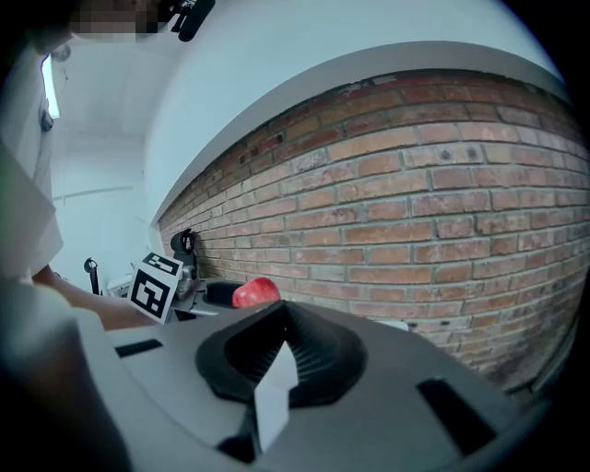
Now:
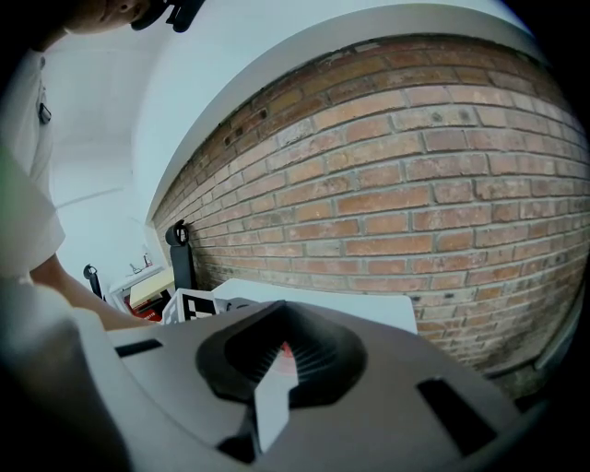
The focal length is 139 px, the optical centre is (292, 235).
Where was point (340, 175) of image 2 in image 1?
[349, 206]
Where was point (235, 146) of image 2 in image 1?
[249, 165]
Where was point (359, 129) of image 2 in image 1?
[371, 164]
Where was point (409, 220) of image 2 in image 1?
[411, 253]
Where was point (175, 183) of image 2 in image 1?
[185, 192]
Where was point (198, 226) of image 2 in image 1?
[205, 236]
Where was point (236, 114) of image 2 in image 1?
[253, 135]
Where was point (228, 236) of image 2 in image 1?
[234, 250]
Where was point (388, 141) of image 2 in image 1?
[397, 177]
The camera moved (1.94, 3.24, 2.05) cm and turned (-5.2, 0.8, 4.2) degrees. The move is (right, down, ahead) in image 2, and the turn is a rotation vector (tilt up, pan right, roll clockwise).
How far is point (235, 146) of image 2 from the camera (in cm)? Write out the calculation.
Same point in image 1: (249, 165)
Lens distortion: too large to triangulate
Depth by eye ≈ 45.0 cm
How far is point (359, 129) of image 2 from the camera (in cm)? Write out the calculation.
Same point in image 1: (371, 164)
Lens distortion: too large to triangulate
Depth by eye ≈ 26.5 cm
